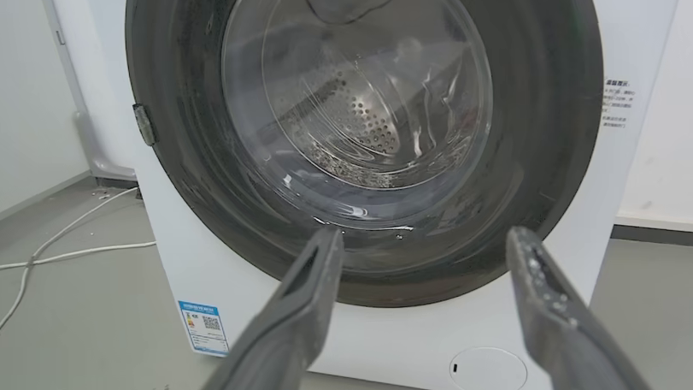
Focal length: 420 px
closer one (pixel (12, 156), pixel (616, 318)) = Pixel (616, 318).
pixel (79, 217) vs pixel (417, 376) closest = Pixel (417, 376).
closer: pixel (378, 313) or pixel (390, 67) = Pixel (390, 67).
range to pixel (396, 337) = 24.1 inches.
